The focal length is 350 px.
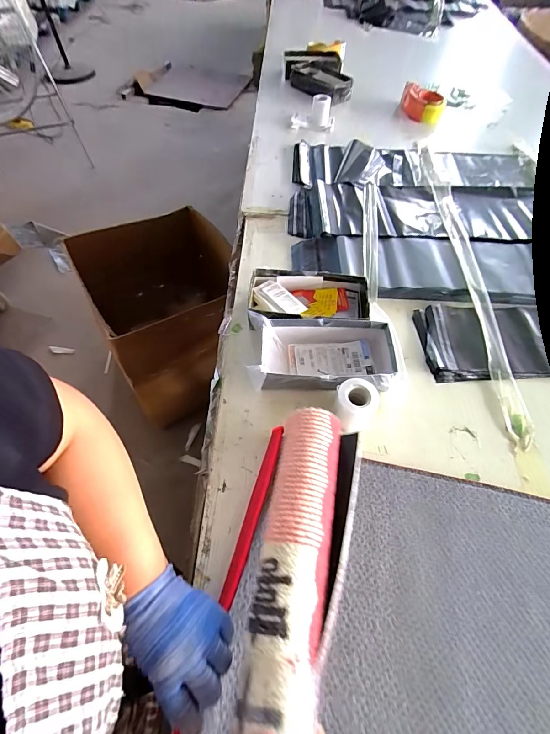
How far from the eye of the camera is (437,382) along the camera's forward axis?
584mm

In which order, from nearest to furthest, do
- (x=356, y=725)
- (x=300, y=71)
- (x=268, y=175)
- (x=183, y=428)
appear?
1. (x=356, y=725)
2. (x=268, y=175)
3. (x=300, y=71)
4. (x=183, y=428)

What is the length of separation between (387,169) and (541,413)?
25.90 inches

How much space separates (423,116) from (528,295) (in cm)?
66.9

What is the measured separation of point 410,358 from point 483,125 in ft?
2.748

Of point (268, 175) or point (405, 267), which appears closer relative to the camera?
point (405, 267)

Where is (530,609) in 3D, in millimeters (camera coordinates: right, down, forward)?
(304, 289, 412)

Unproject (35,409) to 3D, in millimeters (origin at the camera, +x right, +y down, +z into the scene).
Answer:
(-186, 33, 268)

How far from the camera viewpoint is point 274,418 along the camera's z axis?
1.783ft

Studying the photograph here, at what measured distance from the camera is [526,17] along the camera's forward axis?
4.258 feet

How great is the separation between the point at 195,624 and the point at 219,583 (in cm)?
8.9

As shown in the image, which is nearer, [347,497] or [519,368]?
[347,497]

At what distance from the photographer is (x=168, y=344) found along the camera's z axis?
1.110m

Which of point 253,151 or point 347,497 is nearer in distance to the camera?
point 347,497

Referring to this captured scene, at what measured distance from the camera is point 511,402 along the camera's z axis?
0.551m

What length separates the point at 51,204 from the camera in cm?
207.1

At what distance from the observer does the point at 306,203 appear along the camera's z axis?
0.820 m

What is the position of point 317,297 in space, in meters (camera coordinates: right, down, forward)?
(0.081, -0.131, 0.653)

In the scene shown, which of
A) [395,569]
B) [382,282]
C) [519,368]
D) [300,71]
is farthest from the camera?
[300,71]

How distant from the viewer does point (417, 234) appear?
0.725 meters

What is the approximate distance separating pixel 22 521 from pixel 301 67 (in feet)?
4.390

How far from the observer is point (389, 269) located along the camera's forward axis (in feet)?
2.318

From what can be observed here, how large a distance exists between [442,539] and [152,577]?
36.0 centimetres
